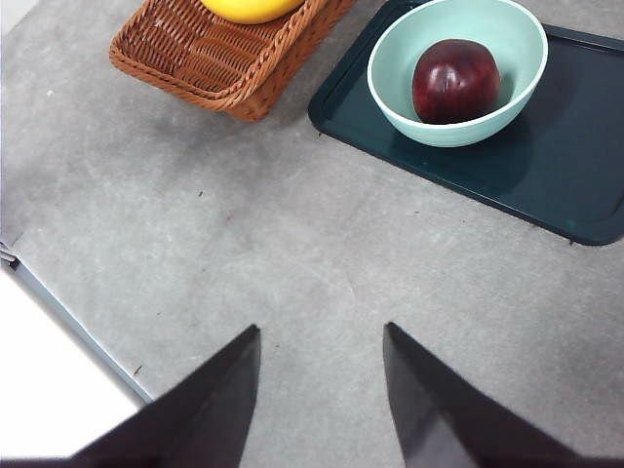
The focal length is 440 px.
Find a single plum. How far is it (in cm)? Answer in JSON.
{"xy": [455, 80], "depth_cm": 30.4}
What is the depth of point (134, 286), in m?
0.383
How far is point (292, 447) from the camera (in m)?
0.289
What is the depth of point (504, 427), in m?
0.073
